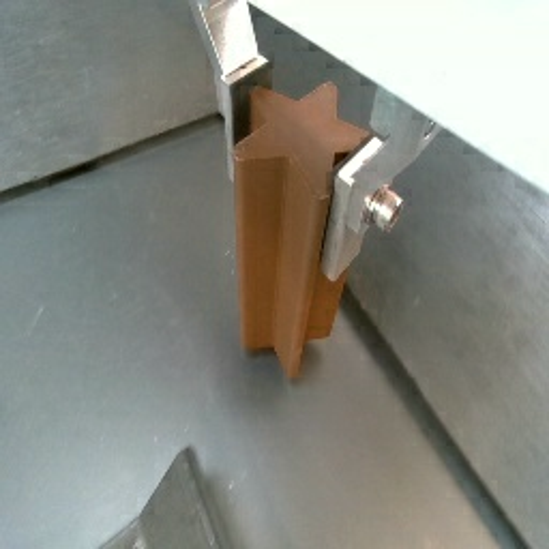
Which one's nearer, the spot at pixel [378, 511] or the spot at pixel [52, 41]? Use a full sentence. Between the spot at pixel [378, 511] and the spot at pixel [52, 41], the one that comes first in depth is the spot at pixel [378, 511].
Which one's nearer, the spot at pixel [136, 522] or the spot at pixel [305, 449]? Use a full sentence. Between the spot at pixel [136, 522] and the spot at pixel [305, 449], the one that comes first in depth is the spot at pixel [136, 522].
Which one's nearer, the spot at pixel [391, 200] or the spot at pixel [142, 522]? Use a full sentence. Between the spot at pixel [391, 200] and the spot at pixel [142, 522], the one that comes first in depth is the spot at pixel [391, 200].
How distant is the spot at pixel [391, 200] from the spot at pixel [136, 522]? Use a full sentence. The direct distance between the spot at pixel [136, 522] and the spot at pixel [391, 200] works out to 6.0 inches.
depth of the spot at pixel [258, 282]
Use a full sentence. The range from the camera to the spot at pixel [258, 282] is 6.2 inches.
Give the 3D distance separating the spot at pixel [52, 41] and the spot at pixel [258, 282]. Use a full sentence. The spot at pixel [52, 41] and the spot at pixel [258, 282] sit about 8.9 inches from each other.
